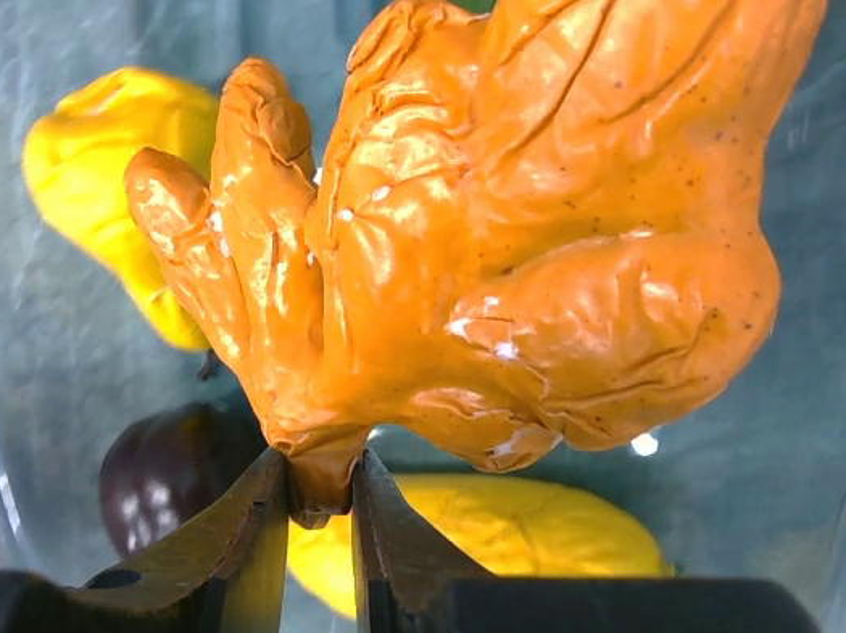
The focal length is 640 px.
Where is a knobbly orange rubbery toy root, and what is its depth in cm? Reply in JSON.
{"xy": [510, 273], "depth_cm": 9.4}
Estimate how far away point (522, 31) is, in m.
0.083
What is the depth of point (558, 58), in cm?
8.2
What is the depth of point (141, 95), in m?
0.180
